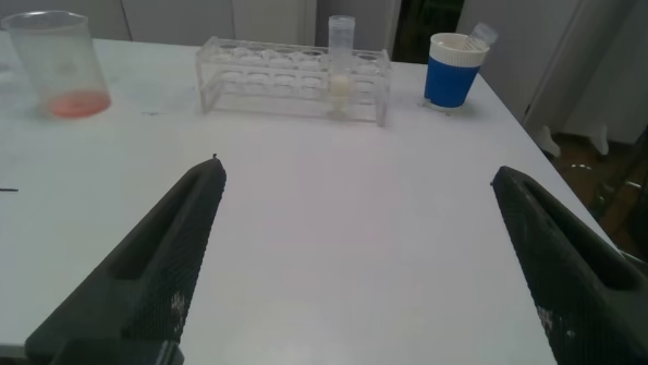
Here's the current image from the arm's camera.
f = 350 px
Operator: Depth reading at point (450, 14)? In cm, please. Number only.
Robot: 230.5
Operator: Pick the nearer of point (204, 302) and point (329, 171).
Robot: point (204, 302)
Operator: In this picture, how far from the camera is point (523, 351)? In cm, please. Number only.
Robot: 23.2
